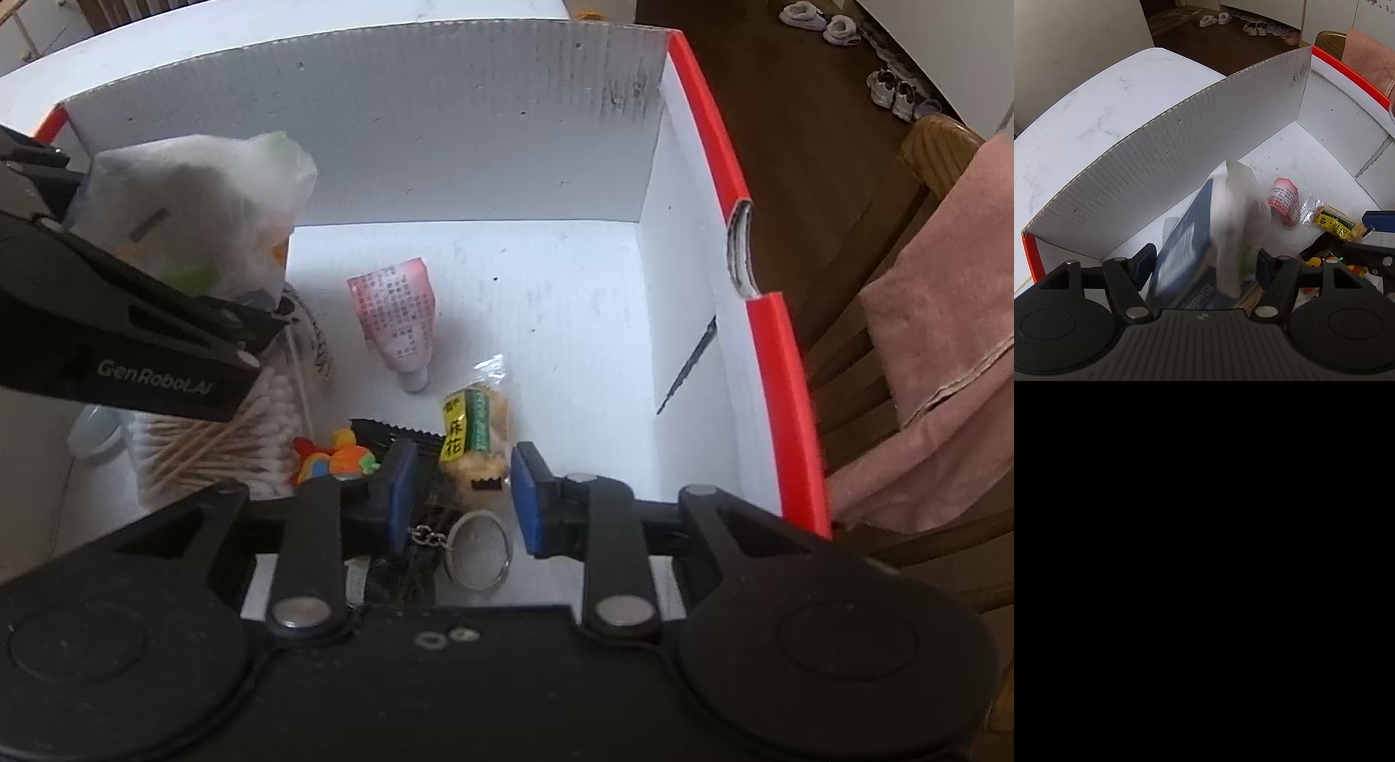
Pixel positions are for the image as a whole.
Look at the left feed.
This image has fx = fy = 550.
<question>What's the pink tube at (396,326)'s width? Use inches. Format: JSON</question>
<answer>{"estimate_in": 1.1}</answer>
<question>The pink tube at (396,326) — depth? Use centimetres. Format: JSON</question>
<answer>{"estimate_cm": 19.7}</answer>
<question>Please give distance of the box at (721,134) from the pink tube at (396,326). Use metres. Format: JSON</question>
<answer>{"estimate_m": 0.127}</answer>
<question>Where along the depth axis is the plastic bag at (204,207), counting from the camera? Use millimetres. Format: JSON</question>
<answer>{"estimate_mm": 151}</answer>
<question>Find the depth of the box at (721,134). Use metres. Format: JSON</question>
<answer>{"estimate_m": 0.138}</answer>
